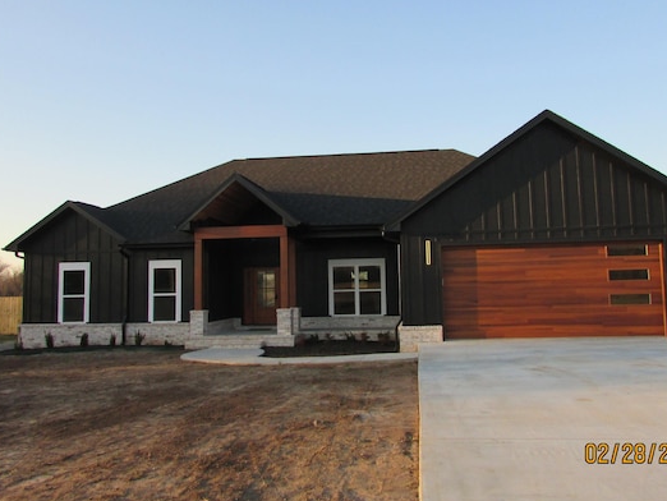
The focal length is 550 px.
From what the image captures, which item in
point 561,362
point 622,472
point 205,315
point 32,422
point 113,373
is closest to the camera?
point 622,472

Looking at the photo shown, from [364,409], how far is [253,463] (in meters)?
2.27

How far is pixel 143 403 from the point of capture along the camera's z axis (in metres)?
8.28

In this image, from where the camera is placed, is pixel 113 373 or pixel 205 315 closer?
pixel 113 373

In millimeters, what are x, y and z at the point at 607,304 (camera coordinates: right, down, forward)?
(6216, 1228, 12420)

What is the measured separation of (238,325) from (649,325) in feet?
37.4

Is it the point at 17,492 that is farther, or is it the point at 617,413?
the point at 617,413

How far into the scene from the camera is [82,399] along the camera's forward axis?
8749 millimetres

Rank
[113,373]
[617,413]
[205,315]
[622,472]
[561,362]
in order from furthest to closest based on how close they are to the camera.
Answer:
[205,315], [113,373], [561,362], [617,413], [622,472]

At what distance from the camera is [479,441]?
5050mm

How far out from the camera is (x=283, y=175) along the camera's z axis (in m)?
19.3

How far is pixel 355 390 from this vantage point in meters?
8.55

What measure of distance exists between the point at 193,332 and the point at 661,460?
41.1 ft

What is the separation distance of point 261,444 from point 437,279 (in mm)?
7685

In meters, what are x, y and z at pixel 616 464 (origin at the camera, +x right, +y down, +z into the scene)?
(2.24, 1.69, 4.38)

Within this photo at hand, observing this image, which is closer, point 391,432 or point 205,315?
point 391,432

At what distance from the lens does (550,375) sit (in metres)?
8.14

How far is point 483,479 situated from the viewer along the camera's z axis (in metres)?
4.16

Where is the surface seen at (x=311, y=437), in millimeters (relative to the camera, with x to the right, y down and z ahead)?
(-235, 1998, 6009)

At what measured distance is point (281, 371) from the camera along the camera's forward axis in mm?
10918

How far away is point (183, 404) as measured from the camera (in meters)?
8.10

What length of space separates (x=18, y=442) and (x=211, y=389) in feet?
10.7

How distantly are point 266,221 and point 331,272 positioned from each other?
267 centimetres
